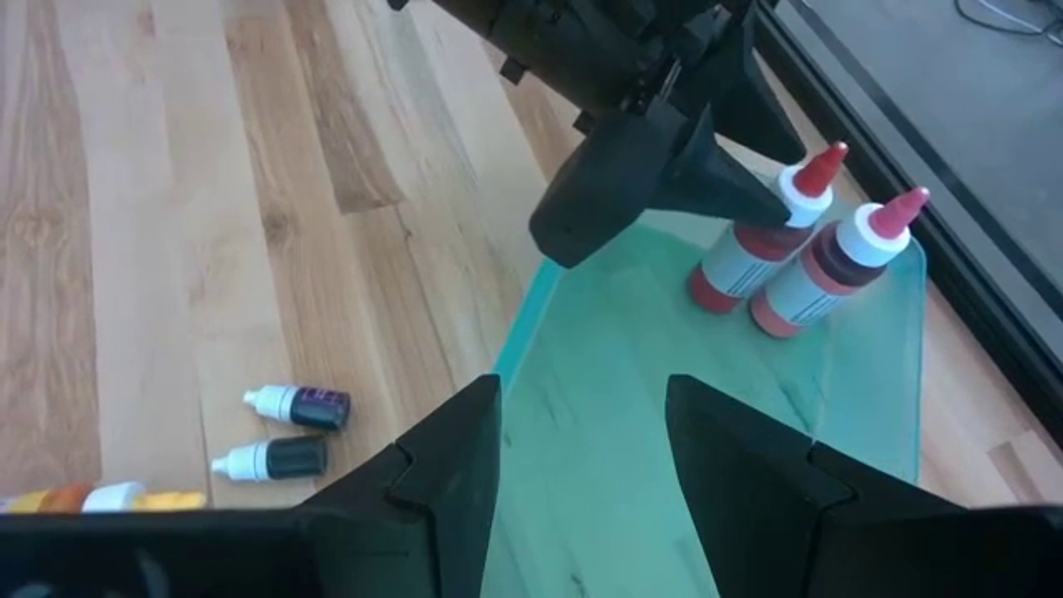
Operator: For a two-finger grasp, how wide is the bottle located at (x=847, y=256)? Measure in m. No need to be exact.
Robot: Looks like 0.03 m.
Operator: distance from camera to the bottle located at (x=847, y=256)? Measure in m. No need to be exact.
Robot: Somewhere near 0.25 m.
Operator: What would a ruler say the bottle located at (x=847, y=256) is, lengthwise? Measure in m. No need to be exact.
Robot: 0.11 m or so.
